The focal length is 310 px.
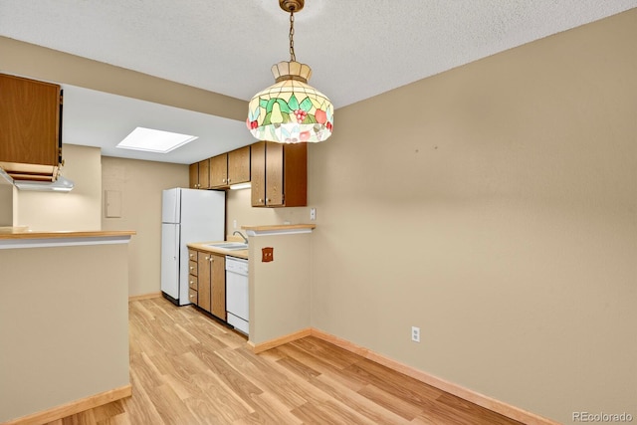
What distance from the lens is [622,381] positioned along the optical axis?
1.70 metres

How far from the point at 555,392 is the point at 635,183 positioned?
128 cm

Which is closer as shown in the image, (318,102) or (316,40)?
(318,102)

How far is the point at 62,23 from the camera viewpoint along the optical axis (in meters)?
1.83

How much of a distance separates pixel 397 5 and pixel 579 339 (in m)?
2.14

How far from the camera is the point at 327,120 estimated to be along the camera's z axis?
131 cm

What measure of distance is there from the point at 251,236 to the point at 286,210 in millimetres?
859

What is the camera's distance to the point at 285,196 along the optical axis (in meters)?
3.34

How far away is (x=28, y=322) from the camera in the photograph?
1941mm

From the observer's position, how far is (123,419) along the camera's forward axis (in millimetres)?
2008

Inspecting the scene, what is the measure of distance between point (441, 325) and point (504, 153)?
1.33 meters

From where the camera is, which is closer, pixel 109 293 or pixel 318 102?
pixel 318 102

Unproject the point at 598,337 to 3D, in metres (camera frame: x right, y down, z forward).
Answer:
(1.57, 0.70, 1.76)

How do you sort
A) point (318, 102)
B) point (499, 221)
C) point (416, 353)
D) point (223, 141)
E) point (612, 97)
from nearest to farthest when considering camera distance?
point (318, 102), point (612, 97), point (499, 221), point (416, 353), point (223, 141)

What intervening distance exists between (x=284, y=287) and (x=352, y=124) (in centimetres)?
177

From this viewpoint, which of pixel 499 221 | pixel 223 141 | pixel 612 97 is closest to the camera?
pixel 612 97

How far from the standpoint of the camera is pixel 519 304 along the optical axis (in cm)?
204

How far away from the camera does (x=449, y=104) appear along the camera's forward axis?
7.79ft

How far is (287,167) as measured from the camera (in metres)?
3.36

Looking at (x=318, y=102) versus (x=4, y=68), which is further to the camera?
(x=4, y=68)

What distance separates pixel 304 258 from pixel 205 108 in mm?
1765

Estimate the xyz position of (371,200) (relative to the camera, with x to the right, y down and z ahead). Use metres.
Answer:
(0.49, -0.11, 2.87)

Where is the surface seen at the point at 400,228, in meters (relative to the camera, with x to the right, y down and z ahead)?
(0.69, 0.13, 2.66)
